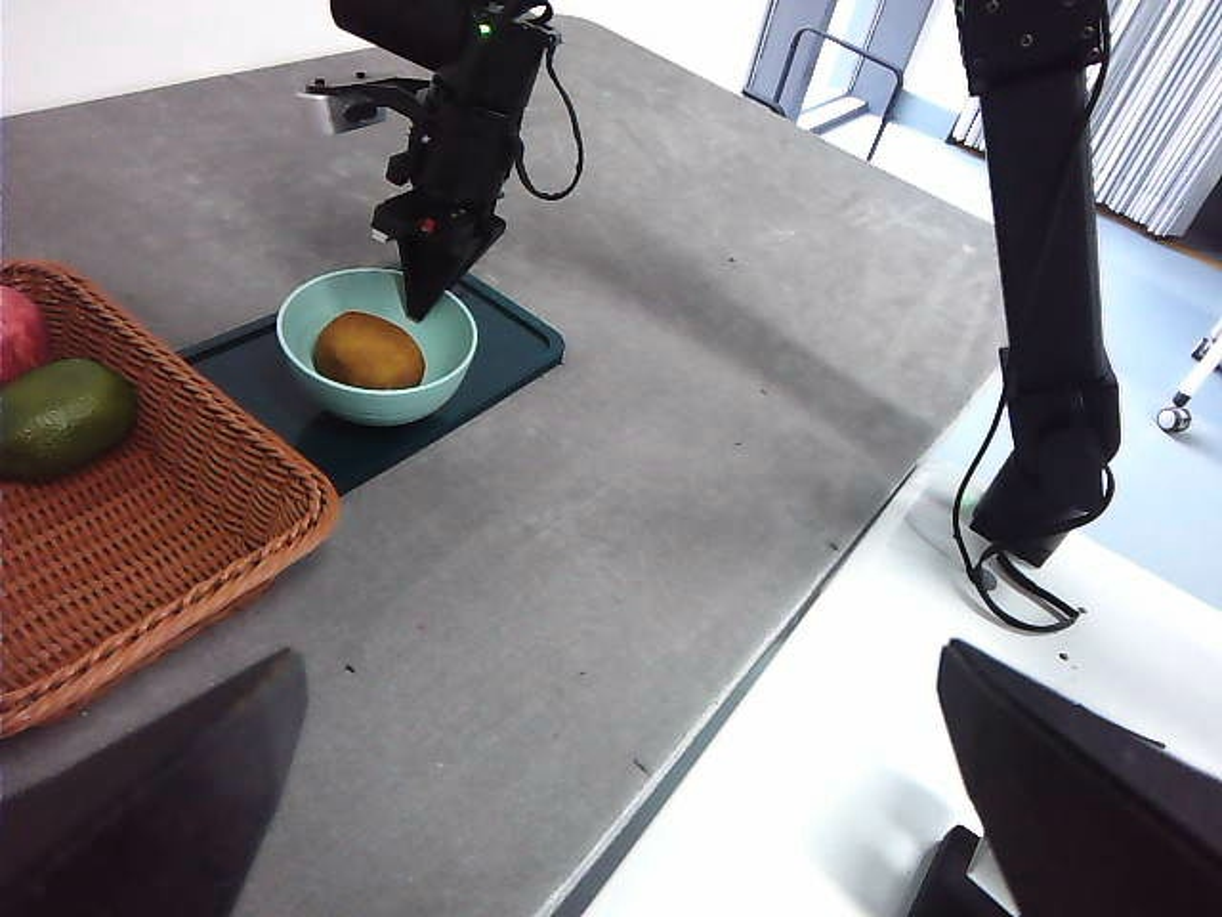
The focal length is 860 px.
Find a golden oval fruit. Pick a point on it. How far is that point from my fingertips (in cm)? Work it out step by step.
Where the fingertips would meet: at (632, 668), depth ≈ 12.3 cm
Golden oval fruit: at (369, 350), depth ≈ 55.6 cm
Forward = object depth - fingertip depth = 55.6 - 12.3 = 43.3 cm
Right of the fingertips ≈ -16.5 cm
Down from the fingertips ≈ -10.0 cm
Total distance = sqrt(forward^2 + right^2 + down^2) = sqrt(43.3^2 + (-16.5)^2 + (-10.0)^2) = 47.4 cm
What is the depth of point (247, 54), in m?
0.91
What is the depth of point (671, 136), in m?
1.02
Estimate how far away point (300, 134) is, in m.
0.84
